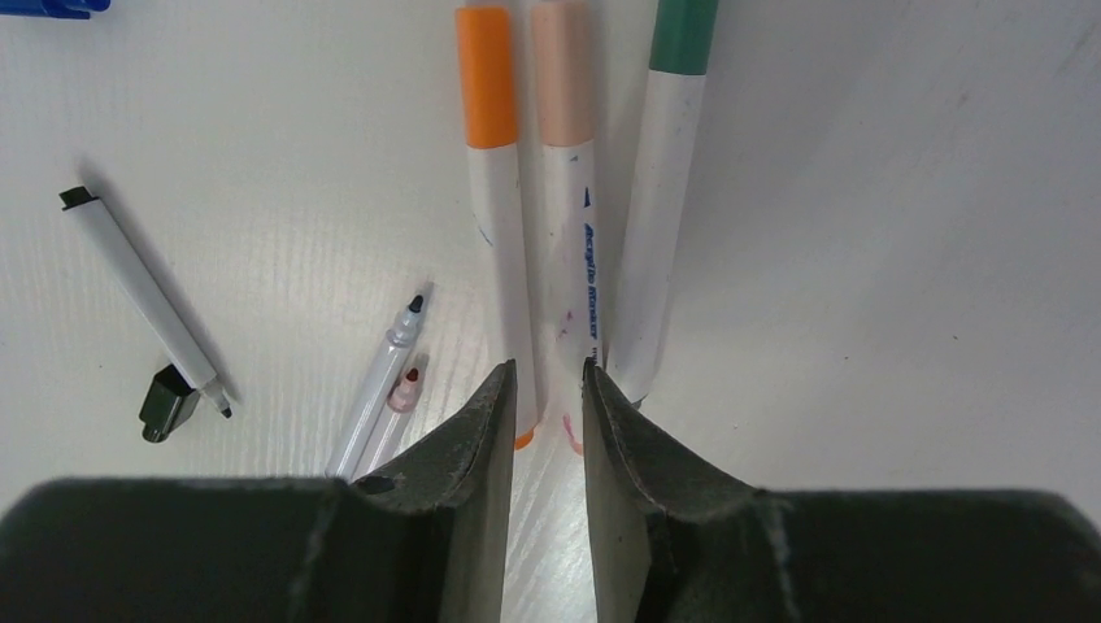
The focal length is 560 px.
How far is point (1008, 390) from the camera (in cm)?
14.7
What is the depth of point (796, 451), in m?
0.167
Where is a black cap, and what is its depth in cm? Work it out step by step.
Location: (173, 396)
Opposite edges: (148, 392), (181, 425)
Size in pixels = sqrt((181 - 148)^2 + (425 - 392)^2) = 47 px
Real size: about 1.6 cm
Depth = focal length * real size / size in pixels = 560 * 1.6 / 47 = 19.1 cm
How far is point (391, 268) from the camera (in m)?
0.164
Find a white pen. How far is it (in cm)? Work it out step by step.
Location: (86, 210)
Opposite edges: (71, 189), (231, 413)
Size in pixels = sqrt((231 - 71)^2 + (413 - 189)^2) = 275 px
Real size: about 8.6 cm
Depth = focal length * real size / size in pixels = 560 * 8.6 / 275 = 17.5 cm
